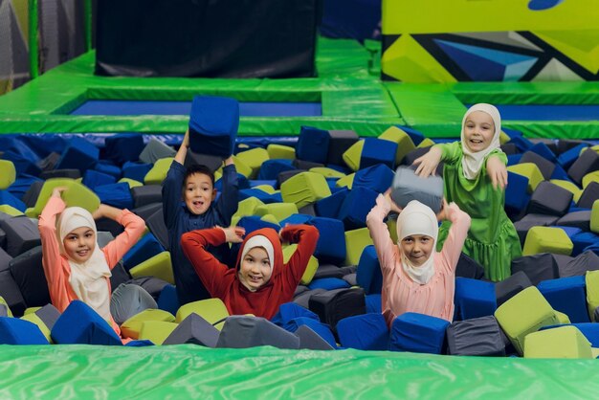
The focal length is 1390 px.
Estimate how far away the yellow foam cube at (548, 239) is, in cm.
610.5
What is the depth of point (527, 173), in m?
7.244
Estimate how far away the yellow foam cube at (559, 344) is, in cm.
422.3
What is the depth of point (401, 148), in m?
7.961
